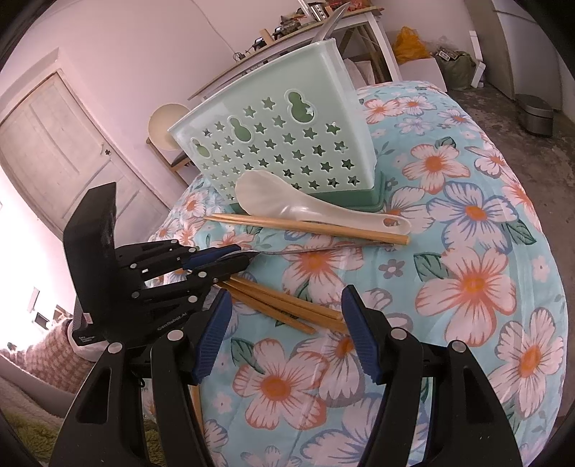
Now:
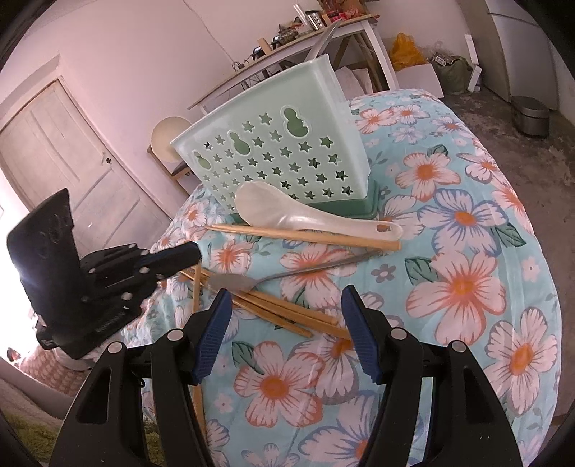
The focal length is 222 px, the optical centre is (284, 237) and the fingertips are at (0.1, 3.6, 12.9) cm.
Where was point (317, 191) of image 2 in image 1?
[321, 181]
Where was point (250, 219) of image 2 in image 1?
[251, 209]
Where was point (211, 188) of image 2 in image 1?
[211, 177]
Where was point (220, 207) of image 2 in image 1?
[219, 197]
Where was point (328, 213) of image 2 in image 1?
[333, 204]
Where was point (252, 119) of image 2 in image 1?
[254, 103]
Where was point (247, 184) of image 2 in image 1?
[248, 173]
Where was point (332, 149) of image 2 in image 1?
[339, 136]
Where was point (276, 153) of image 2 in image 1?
[279, 140]
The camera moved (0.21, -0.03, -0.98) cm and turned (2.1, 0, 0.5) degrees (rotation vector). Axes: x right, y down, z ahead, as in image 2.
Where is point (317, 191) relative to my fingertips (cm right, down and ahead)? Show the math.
In image 1: (321, 181)
Lens distortion: small
Without the rotation = (321, 181) rotated by (-2.1, 0, -0.5) degrees = (320, 189)
Disparity in x = 320 - 317 = 3 px, too small to triangulate
Estimated depth: about 19.4 cm
Right of the camera = (x - centre x) * depth / focal length = (317 - 284) * 19.4 / 222 = 2.9 cm
Down from the camera = (y - centre y) * depth / focal length = (191 - 237) * 19.4 / 222 = -4.0 cm
From the fingertips = (right, down, depth) - fingertips = (2.9, -4.0, 19.4) - (0.1, 3.6, 12.9) = (2.8, -7.6, 6.5) cm
If I closed now, would that point be between the fingertips? no
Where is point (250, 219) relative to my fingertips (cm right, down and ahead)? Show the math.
In image 1: (251, 209)
Lens distortion: small
Without the rotation = (251, 209) rotated by (-2.1, 0, -0.5) degrees = (251, 218)
Disparity in x = 251 - 250 = 1 px, too small to triangulate
Estimated depth: about 23.9 cm
Right of the camera = (x - centre x) * depth / focal length = (250 - 284) * 23.9 / 222 = -3.7 cm
Down from the camera = (y - centre y) * depth / focal length = (219 - 237) * 23.9 / 222 = -1.9 cm
From the fingertips = (right, down, depth) - fingertips = (-3.7, -1.9, 23.9) - (0.1, 3.6, 12.9) = (-3.8, -5.5, 11.0) cm
If I closed now, would that point be between the fingertips? no
